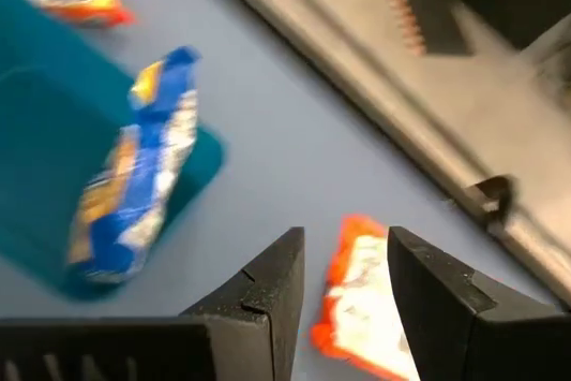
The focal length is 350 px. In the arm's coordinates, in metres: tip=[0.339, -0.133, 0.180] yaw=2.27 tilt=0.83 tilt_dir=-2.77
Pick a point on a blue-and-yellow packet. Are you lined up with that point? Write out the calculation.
Blue-and-yellow packet: pixel (122, 205)
Spot straight below the gripper: (255, 299)
Error right in the image ~ -0.079 m
Error up in the image ~ 0.024 m
Image right, in the arm's axes = (cos(yaw), sin(yaw)) = (cos(2.27), sin(2.27)) = (-0.644, 0.765)
Image up, in the arm's axes = (-sin(yaw), cos(yaw)) = (-0.765, -0.644)
Move = error right * image right + error up * image up = -0.079 * (-0.644, 0.765) + 0.024 * (-0.765, -0.644) = (0.033, -0.076) m
Goal = tip + move = (0.339, -0.133) + (0.033, -0.076) = (0.372, -0.209) m
Distance to move = sqrt(0.033**2 + (-0.076)**2) = 0.083 m
Lined up (within 0.02 m)? 0.083 >= 0.02, so no
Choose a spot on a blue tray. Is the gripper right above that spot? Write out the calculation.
Blue tray: pixel (56, 111)
Spot straight below the gripper: (255, 299)
Error right in the image ~ -0.164 m
Error up in the image ~ 0.129 m
Image right, in the arm's axes = (cos(yaw), sin(yaw)) = (cos(2.27), sin(2.27)) = (-0.644, 0.765)
Image up, in the arm's axes = (-sin(yaw), cos(yaw)) = (-0.765, -0.644)
Move = error right * image right + error up * image up = -0.164 * (-0.644, 0.765) + 0.129 * (-0.765, -0.644) = (0.007, -0.209) m
Goal = tip + move = (0.339, -0.133) + (0.007, -0.209) = (0.346, -0.342) m
Distance to move = sqrt(0.007**2 + (-0.209)**2) = 0.209 m
Lined up (within 0.02 m)? 0.209 >= 0.02, so no
